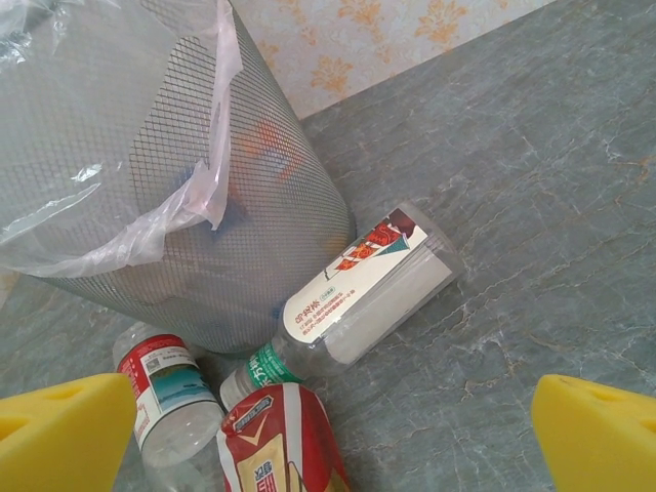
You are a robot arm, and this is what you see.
**Question:** In 3D, how far are the fingertips from the green cap at (270, 365) (mm)? Reply in plain English.
**Answer:** About 212 mm from the green cap at (270, 365).

**Question:** Is the separation between the red-label bottle at (275, 443) and the tool tip below 280 mm?
**Answer:** Yes

